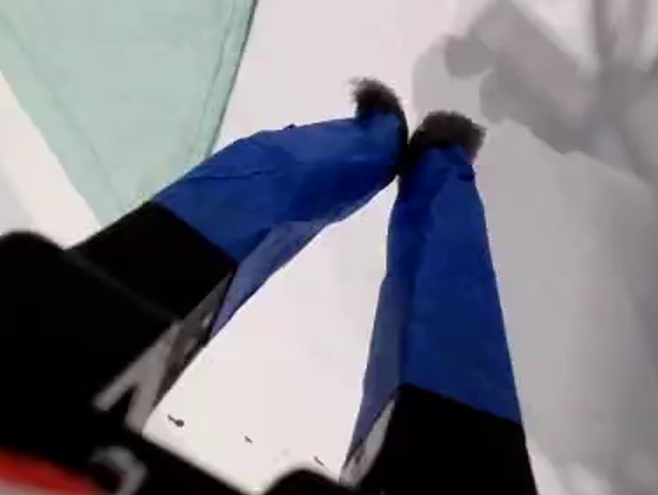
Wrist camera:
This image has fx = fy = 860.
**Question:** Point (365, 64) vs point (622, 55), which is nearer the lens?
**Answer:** point (622, 55)

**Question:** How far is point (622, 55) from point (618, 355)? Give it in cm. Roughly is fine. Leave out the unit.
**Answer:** 6

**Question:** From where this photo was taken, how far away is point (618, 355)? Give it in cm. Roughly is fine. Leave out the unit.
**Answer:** 18

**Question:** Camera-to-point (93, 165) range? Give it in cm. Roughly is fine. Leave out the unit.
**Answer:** 36

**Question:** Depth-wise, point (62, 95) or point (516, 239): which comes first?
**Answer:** point (516, 239)

